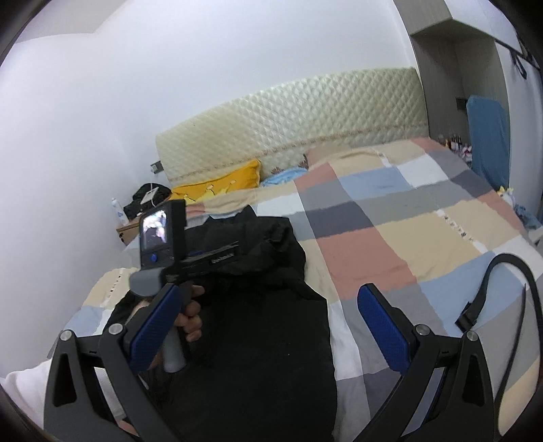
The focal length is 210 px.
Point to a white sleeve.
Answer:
[24, 391]

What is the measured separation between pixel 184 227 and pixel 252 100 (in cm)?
105.3

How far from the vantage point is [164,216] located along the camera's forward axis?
23.8 cm

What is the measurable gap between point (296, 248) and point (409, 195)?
0.48m

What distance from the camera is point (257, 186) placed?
1.11 meters

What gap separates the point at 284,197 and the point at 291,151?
0.40 m

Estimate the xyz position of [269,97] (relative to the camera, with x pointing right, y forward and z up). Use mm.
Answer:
(4, 1007, 707)

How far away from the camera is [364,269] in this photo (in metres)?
0.44

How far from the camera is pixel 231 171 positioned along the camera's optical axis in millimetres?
1178

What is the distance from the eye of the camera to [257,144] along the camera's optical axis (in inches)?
45.18

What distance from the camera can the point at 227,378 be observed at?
0.26 m

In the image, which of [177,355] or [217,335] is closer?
[177,355]

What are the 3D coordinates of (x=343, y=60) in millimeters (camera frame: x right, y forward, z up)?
(426, 864, 935)

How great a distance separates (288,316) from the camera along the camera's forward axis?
0.36 metres

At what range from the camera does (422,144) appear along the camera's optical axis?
2.380 feet

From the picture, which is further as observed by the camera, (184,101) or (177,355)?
(184,101)

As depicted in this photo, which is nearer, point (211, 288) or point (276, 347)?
point (276, 347)

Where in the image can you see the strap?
[480,297]

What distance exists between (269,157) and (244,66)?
1.981 ft
